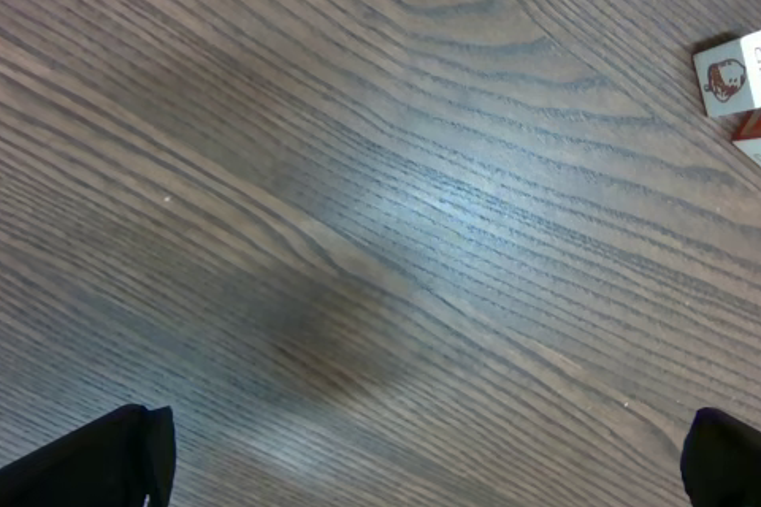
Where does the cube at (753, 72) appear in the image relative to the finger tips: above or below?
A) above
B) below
A
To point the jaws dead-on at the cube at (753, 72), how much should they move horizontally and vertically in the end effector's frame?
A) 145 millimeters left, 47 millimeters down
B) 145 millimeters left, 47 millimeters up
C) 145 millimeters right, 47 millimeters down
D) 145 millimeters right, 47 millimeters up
D
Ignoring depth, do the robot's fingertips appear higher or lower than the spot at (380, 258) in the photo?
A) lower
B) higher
A
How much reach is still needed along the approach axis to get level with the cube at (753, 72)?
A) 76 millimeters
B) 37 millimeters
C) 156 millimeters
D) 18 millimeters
C
